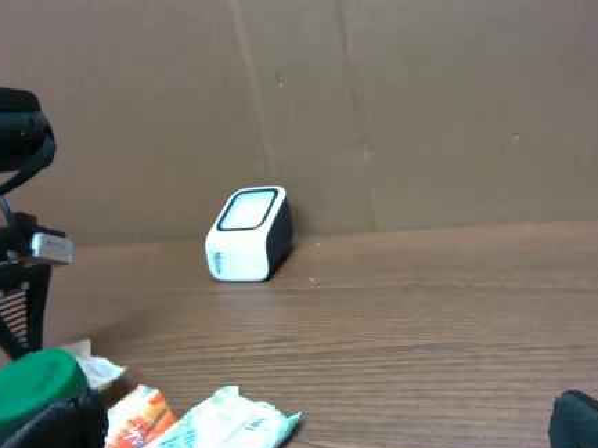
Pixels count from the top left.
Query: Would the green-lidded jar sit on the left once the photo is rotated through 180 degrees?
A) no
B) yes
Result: A
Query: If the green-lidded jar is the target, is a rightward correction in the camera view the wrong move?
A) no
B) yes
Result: B
